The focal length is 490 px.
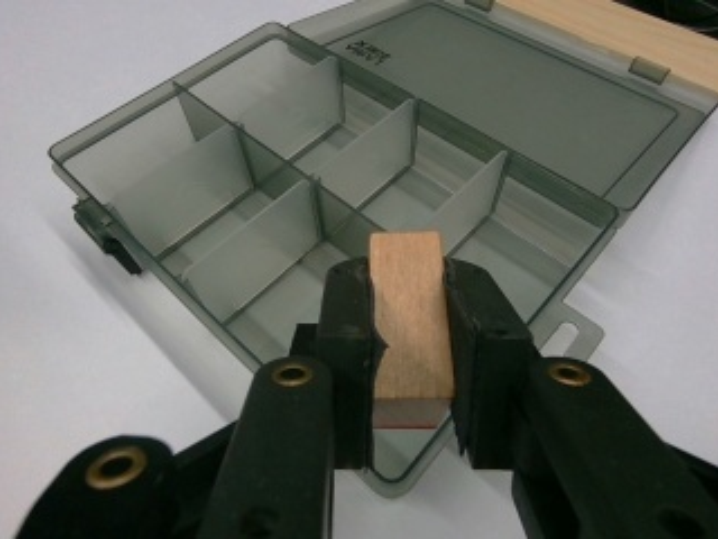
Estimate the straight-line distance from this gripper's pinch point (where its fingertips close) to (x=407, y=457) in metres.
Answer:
0.082

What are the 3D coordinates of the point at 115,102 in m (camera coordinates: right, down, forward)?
(-0.143, -0.098, 0.285)

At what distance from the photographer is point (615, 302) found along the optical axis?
0.203 metres

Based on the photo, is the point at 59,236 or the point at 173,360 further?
the point at 59,236

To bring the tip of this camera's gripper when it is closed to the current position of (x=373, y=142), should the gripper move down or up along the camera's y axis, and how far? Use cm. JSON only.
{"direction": "up", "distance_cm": 6.3}

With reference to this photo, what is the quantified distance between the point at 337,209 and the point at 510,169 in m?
0.075

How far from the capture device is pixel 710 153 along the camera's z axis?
0.247 meters

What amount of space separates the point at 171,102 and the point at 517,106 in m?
0.180

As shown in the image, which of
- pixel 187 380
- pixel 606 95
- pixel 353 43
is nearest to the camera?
pixel 187 380

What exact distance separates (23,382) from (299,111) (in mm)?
166

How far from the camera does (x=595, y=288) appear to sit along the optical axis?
20.7 cm

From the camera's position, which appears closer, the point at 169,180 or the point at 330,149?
the point at 169,180

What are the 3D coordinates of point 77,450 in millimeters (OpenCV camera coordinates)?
(-102, 66, 176)

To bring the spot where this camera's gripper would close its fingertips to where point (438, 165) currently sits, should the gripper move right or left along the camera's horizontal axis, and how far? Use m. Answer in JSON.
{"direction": "right", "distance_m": 0.031}

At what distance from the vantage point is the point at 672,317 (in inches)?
7.81

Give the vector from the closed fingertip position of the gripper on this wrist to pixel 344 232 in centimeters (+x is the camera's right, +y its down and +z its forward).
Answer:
(-1.6, -2.4, 8.8)

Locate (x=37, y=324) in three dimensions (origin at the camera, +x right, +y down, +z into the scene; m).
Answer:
(-0.136, 0.023, 0.205)

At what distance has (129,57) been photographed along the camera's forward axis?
1.009 feet

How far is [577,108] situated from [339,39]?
0.476ft

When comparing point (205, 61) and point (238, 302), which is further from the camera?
point (205, 61)

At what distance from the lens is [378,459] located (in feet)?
0.560

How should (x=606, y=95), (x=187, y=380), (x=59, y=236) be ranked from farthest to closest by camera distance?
(x=606, y=95), (x=59, y=236), (x=187, y=380)

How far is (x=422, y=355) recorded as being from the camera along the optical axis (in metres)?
0.079

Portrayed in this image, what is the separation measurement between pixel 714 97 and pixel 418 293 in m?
0.262

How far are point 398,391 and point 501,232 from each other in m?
0.161

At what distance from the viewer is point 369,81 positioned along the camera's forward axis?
0.231 metres

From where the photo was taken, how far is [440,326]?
0.082 meters
